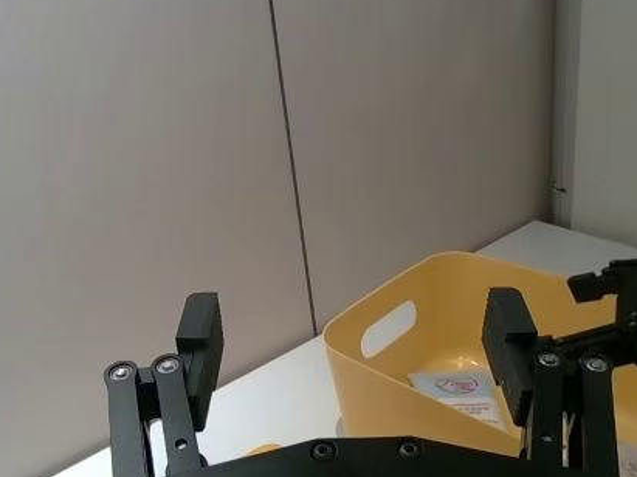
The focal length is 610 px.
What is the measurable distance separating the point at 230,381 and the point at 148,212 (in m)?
0.224

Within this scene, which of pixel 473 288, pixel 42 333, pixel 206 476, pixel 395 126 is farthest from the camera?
pixel 395 126

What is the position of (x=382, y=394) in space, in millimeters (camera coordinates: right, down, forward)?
(45, 110, 431)

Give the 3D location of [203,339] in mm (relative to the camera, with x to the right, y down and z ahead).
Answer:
(-30, 27, 162)

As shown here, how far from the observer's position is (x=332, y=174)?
2.236ft

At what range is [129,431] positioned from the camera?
144 mm

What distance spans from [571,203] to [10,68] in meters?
0.807

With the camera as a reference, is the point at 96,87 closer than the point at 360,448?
No

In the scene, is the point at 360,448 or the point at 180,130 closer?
the point at 360,448

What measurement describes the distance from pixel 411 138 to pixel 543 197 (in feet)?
1.260

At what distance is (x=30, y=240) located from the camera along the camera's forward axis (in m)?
0.471

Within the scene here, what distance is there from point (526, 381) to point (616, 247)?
0.851 meters

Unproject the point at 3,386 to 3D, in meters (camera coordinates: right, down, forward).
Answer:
(-0.249, 0.117, 0.486)

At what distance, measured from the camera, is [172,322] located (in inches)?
23.11

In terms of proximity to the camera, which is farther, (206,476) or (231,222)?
(231,222)

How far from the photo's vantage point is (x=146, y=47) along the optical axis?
19.48 inches

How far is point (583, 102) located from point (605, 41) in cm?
9.2

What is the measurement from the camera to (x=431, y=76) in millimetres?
733

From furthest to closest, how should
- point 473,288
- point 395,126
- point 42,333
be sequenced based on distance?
point 395,126, point 473,288, point 42,333

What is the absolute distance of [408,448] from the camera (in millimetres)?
123

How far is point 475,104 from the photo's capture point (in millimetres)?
806

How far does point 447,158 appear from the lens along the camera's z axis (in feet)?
2.636

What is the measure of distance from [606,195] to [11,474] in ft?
2.723
